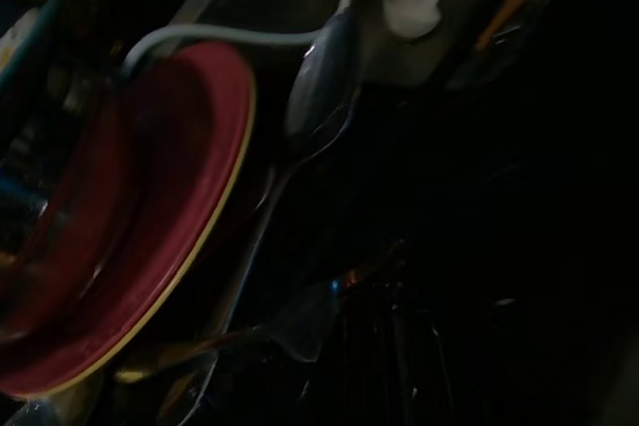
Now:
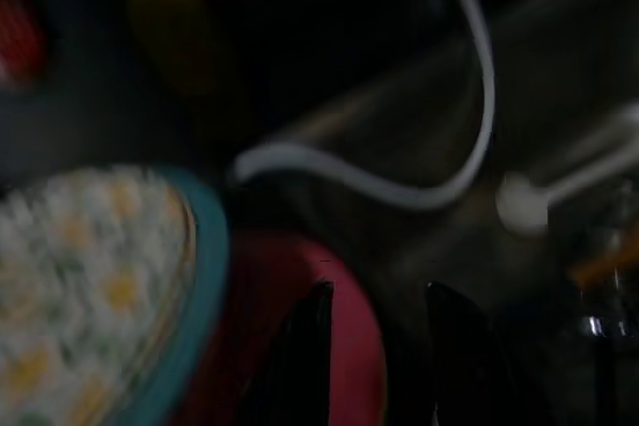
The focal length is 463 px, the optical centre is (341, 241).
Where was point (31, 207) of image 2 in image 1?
out of view
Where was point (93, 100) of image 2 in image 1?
out of view
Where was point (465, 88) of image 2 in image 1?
out of view
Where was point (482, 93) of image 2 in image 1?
out of view
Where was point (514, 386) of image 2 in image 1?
on the gripper
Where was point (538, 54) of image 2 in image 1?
out of view
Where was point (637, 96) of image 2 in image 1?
out of view
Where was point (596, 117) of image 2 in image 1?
out of view
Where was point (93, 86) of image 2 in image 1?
out of view
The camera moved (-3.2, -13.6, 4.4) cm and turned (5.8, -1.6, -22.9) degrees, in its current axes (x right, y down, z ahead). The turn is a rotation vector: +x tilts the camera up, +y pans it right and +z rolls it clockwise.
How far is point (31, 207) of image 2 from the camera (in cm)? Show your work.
In image 1: out of view, so can't triangulate
Estimated depth ~ 24.1 cm
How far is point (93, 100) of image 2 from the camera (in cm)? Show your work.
In image 1: out of view, so can't triangulate
Estimated depth ~ 24.2 cm
